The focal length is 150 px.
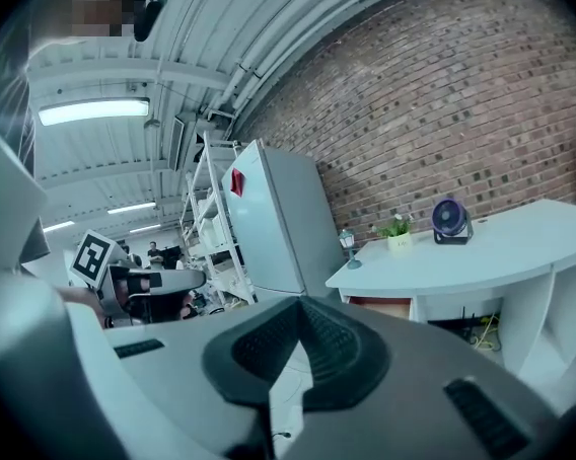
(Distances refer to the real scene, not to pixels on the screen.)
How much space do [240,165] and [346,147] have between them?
73.3 cm

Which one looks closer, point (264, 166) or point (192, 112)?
point (264, 166)

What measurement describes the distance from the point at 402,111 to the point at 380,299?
1068 mm

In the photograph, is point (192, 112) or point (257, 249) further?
point (192, 112)

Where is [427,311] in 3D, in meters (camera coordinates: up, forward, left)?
(-0.549, 0.715, -0.892)

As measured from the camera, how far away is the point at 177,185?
347.5 cm

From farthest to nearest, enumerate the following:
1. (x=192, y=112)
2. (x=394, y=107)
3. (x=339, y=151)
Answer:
1. (x=192, y=112)
2. (x=339, y=151)
3. (x=394, y=107)

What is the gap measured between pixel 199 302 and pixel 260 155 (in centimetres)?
303.1

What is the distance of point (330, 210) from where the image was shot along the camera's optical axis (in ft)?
3.647

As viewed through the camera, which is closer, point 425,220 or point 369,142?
point 425,220

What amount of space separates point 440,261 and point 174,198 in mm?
5421

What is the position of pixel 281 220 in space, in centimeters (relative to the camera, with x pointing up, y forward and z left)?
(4.7, 75.6, 3.3)

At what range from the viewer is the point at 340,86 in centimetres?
83.6

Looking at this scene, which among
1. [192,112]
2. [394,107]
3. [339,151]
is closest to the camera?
[394,107]

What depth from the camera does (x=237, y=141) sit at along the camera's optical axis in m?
1.011

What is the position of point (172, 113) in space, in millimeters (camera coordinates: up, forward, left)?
(1496, 1470, 1553)

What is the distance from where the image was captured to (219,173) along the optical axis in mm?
1243

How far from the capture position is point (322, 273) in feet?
2.970

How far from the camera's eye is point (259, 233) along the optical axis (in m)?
0.874

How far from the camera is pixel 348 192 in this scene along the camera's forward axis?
104.2 centimetres

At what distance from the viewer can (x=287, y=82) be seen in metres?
1.133

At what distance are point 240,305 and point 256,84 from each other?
7.697ft

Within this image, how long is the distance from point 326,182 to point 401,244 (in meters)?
0.734
